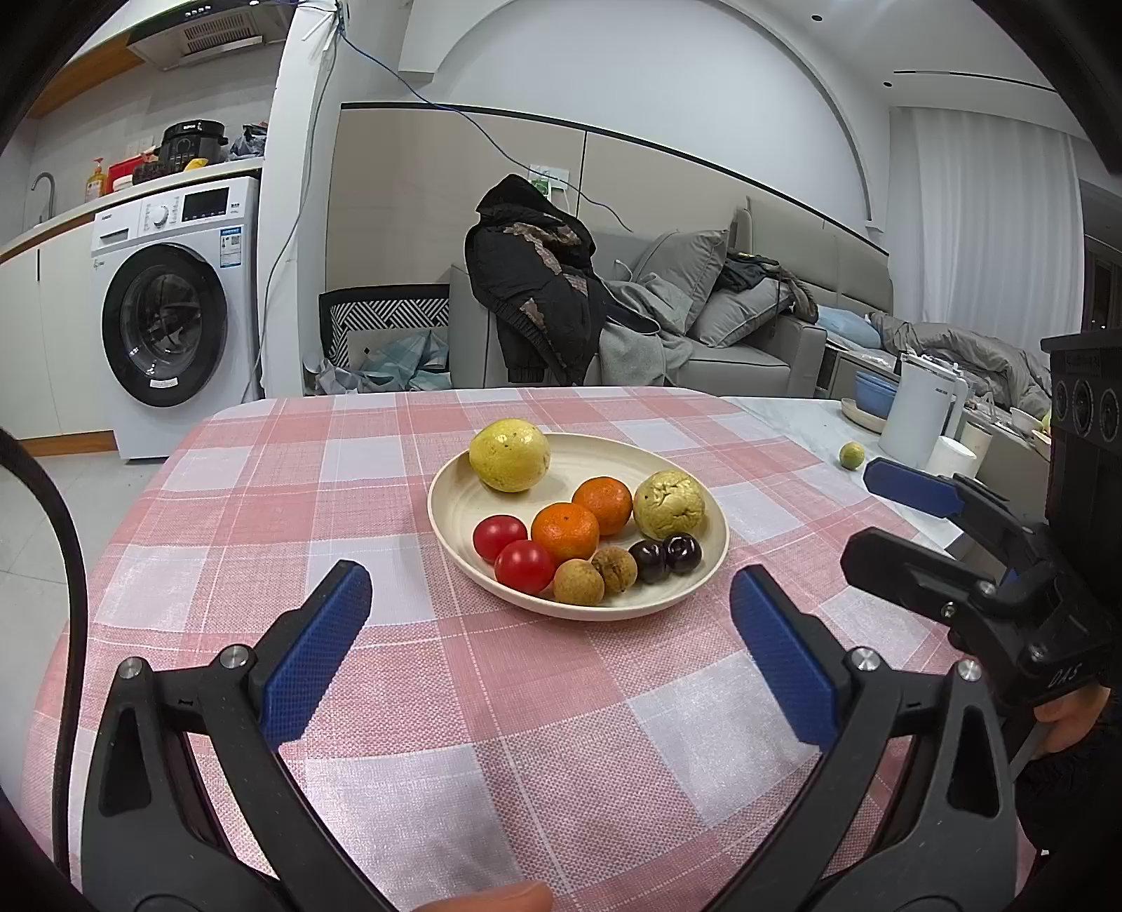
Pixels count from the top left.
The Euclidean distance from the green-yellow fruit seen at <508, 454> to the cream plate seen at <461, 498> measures 0.05 m.
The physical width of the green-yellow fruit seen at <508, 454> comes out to 0.05 m.
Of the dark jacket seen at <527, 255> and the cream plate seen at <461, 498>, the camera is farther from the dark jacket.
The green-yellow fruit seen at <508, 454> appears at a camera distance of 0.28 m.
